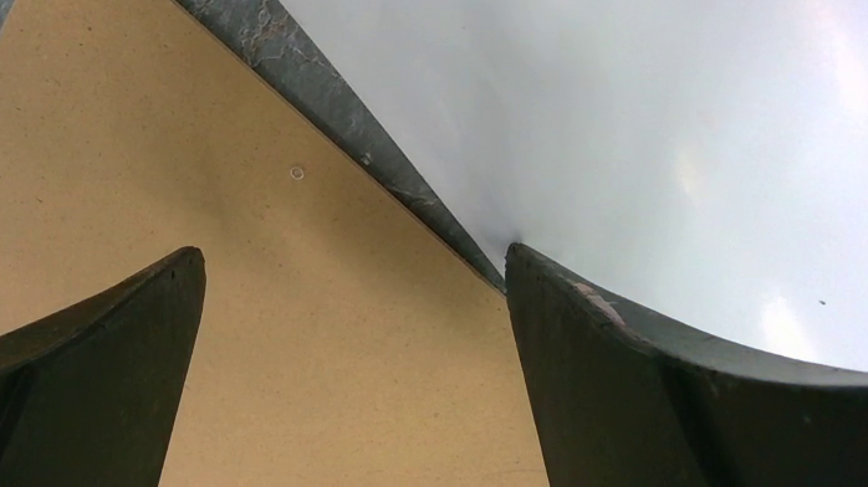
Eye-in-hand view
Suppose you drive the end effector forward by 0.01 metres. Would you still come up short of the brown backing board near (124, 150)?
Yes.
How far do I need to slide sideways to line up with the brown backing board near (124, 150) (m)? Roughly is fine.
0.07 metres left.
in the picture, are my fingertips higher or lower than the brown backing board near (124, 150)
Lower.
